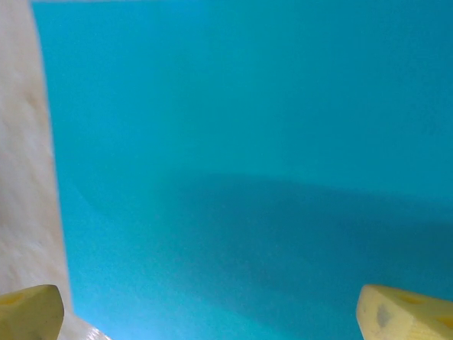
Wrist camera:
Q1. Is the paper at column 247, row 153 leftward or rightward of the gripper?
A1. Right.

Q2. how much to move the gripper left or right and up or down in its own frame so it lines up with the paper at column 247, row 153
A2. 0.5 inches to the right and 1.4 inches up.

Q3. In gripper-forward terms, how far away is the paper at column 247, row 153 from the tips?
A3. 1.4 inches.

